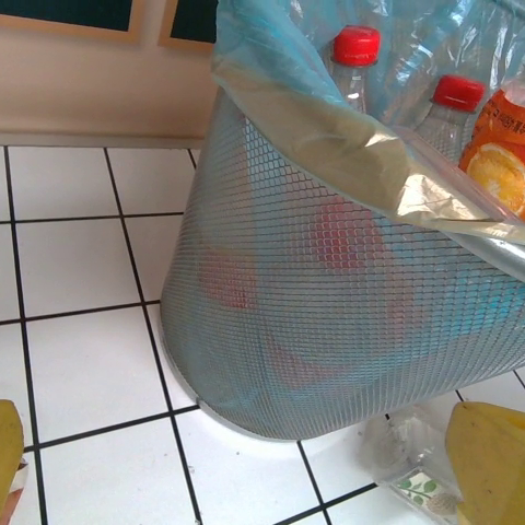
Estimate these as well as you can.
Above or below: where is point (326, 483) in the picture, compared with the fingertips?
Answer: Below.
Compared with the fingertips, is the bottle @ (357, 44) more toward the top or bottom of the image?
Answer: Top.
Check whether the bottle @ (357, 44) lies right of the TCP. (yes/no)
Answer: Yes.
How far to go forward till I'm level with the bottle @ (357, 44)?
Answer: 251 mm.
